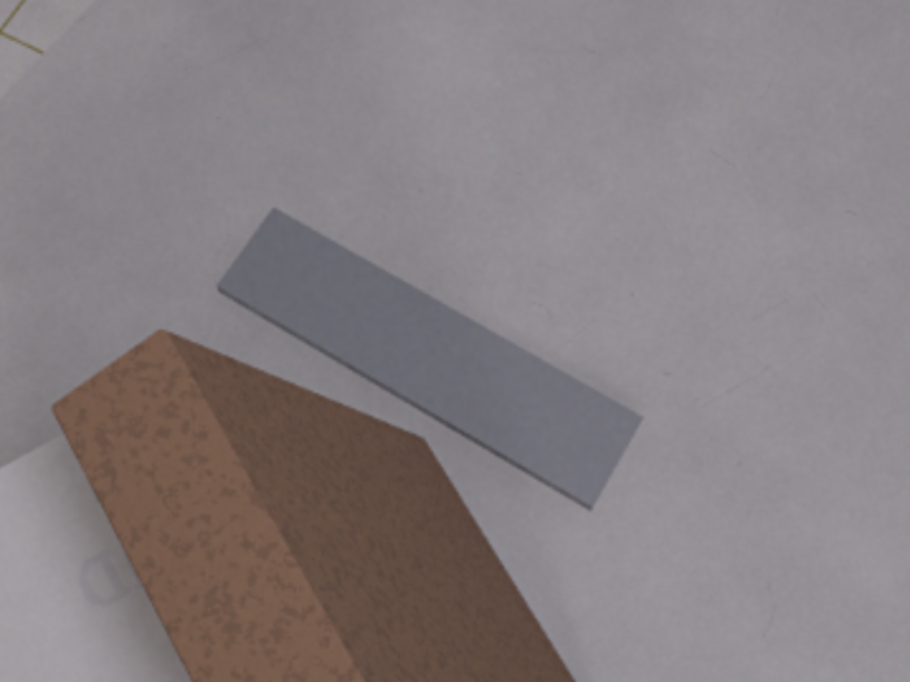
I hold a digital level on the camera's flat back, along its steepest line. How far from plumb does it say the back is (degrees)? 70°
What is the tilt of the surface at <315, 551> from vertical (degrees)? 17°
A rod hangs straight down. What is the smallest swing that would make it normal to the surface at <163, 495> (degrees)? 17°
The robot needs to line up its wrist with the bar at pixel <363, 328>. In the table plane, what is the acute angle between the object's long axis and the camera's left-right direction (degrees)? 31°
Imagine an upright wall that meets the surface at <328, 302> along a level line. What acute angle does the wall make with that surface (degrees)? 90°
